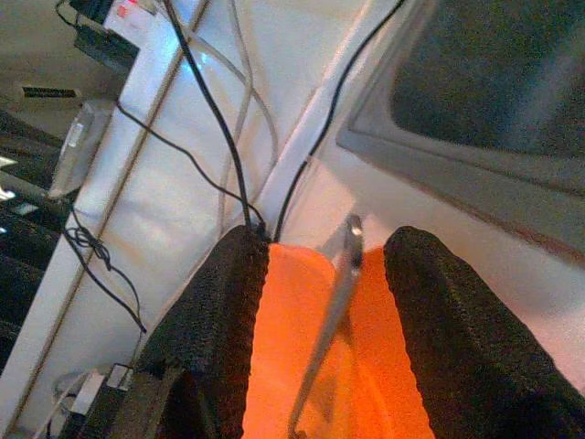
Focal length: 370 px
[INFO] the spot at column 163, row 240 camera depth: 0.494 meters
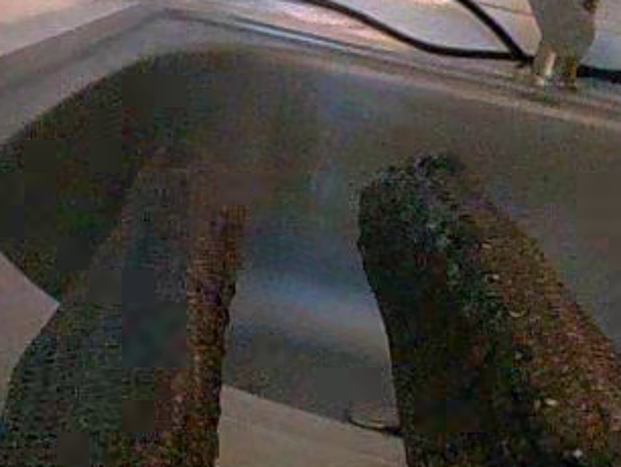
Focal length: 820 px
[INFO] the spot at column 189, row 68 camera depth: 0.430 meters
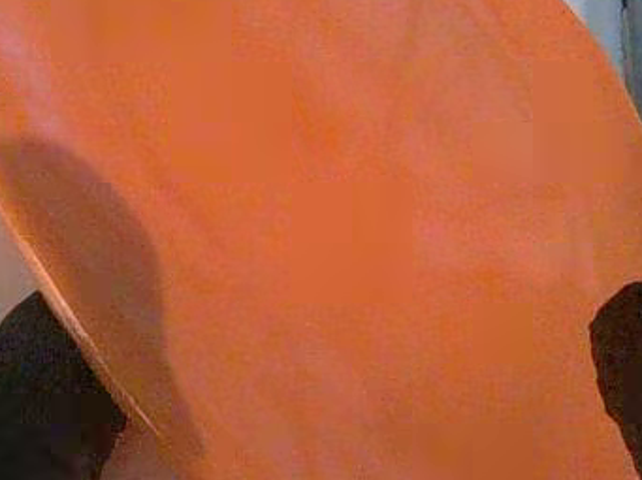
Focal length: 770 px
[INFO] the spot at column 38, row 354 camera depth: 0.075 meters
